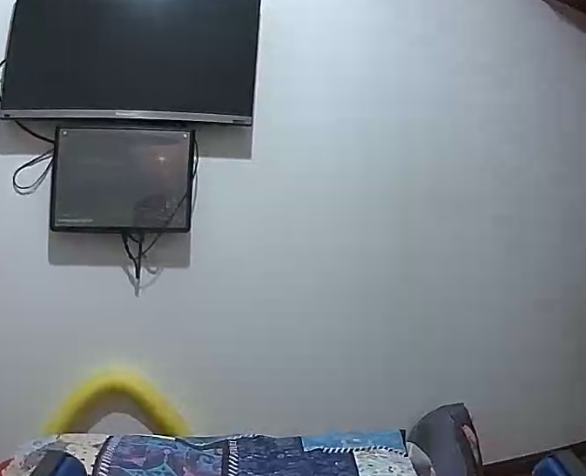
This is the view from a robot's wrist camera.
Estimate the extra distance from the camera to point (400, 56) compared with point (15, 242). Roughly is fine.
1 ft.
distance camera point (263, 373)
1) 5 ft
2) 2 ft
1
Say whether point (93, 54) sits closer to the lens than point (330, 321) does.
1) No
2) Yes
2
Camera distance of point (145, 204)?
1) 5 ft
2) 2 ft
1
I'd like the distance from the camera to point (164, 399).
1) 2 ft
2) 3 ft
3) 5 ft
3
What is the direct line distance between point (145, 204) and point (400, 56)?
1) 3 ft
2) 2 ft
1
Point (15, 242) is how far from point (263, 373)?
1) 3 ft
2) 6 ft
1
